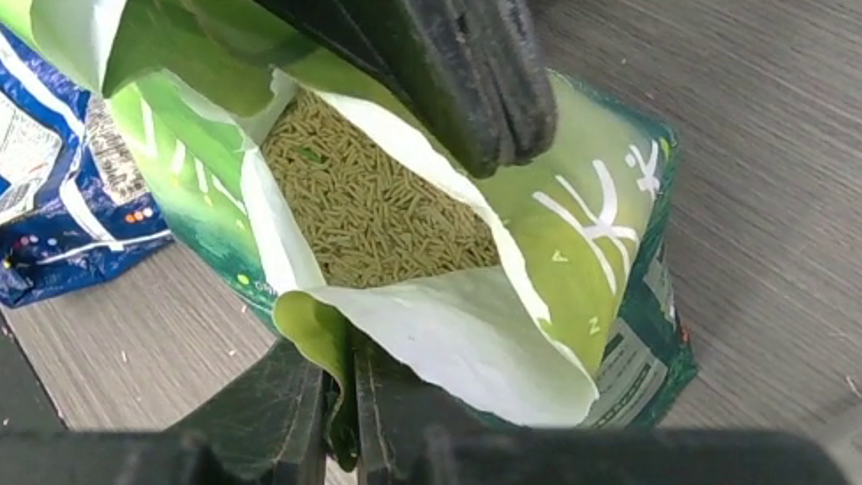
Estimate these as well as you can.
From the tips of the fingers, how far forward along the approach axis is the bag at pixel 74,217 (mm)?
roughly 195 mm
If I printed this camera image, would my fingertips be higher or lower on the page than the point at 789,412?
higher
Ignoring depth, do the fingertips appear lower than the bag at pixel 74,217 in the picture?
yes
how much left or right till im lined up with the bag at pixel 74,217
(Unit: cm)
left: 16.9 cm
